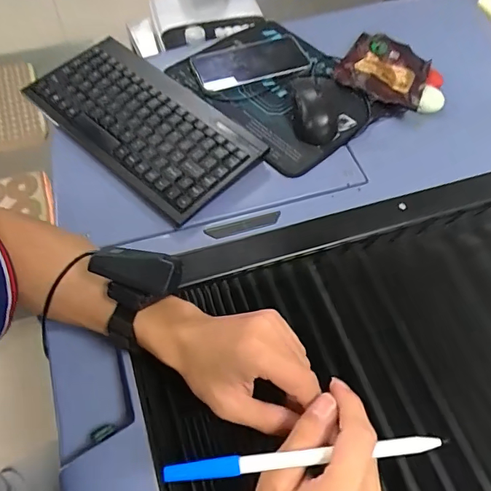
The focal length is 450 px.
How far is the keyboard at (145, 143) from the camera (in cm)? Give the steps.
Endpoints: (69, 59), (226, 188)
Real size ≈ 24.8 cm
Size in pixels = √((226 − 69)² + (188 − 59)²) = 203 px
Depth = focal length × real size / size in pixels = 450 × 24.8 / 203 = 55.0 cm
